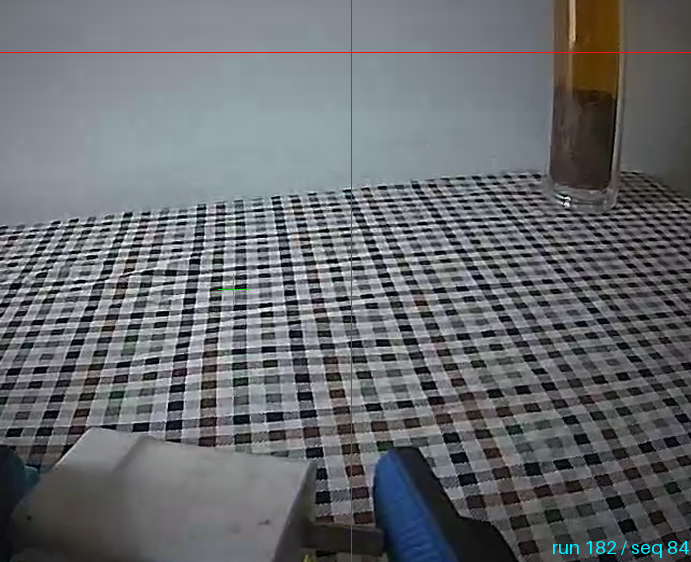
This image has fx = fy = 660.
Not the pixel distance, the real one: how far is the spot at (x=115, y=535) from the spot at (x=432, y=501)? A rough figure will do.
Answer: 5 cm.
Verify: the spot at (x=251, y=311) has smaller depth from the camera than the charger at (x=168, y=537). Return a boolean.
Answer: False
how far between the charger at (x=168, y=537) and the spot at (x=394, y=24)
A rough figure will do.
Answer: 44 cm.
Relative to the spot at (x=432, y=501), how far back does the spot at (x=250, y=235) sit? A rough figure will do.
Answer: 33 cm.
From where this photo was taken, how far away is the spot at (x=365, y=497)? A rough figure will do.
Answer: 22 cm.
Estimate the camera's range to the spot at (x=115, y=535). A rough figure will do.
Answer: 9 cm.
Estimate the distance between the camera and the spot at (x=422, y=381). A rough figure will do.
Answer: 29 cm.
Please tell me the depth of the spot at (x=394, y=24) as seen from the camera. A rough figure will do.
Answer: 46 cm.
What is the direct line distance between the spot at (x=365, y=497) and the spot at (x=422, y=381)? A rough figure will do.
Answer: 8 cm.
